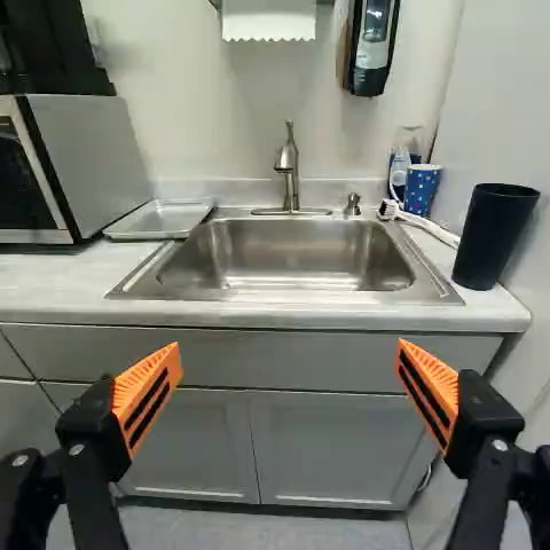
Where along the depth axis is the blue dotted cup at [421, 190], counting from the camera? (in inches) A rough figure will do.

~30 inches

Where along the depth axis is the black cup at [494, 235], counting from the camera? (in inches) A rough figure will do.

~17 inches

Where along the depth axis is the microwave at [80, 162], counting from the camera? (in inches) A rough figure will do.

~25 inches

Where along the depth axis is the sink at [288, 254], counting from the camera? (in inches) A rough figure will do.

~35 inches

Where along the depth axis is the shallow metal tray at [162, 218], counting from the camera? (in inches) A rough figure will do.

~34 inches

